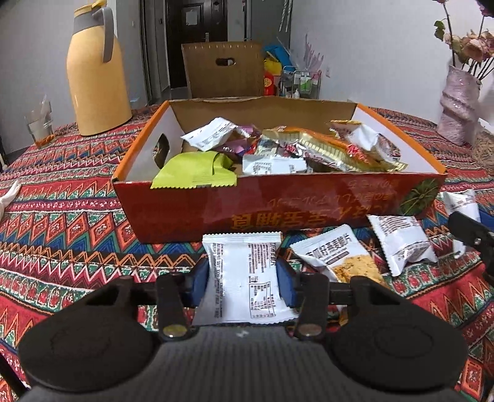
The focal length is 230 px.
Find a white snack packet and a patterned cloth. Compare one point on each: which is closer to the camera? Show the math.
White snack packet: at (254, 165), depth ≈ 22.0 cm
Patterned cloth: at (67, 239), depth ≈ 19.6 cm
Compare the depths: 19.6 < 22.0
Closer to the camera: patterned cloth
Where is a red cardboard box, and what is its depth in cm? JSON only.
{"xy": [302, 200], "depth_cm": 17.6}
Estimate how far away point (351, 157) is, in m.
0.201
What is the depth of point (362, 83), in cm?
115.6
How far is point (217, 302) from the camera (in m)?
0.135
